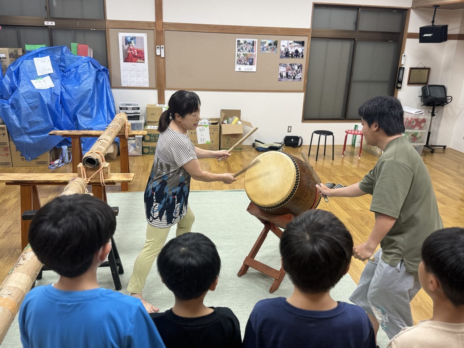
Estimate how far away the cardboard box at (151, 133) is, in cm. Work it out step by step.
Opposite edges: (151, 125), (151, 142)
Real span: about 26.2 cm
Apparent span = 142 - 125 = 17 px
Focal length: about 380 px
Depth = focal length * real span / apparent span = 380 * 26.2 / 17 = 585.6 cm
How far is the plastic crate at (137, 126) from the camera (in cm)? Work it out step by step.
Opposite edges: (128, 122), (144, 122)
Real span: about 24.9 cm
Apparent span = 144 - 128 = 16 px
Depth = focal length * real span / apparent span = 380 * 24.9 / 16 = 591.4 cm
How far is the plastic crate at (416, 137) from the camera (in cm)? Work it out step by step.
Opposite edges: (404, 135), (425, 135)
Real span: about 36.2 cm
Apparent span = 425 - 404 = 21 px
Depth = focal length * real span / apparent span = 380 * 36.2 / 21 = 655.0 cm
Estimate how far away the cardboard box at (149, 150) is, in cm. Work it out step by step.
Opposite edges: (142, 148), (155, 148)
Real span: about 21.8 cm
Apparent span = 155 - 142 = 13 px
Depth = focal length * real span / apparent span = 380 * 21.8 / 13 = 637.2 cm
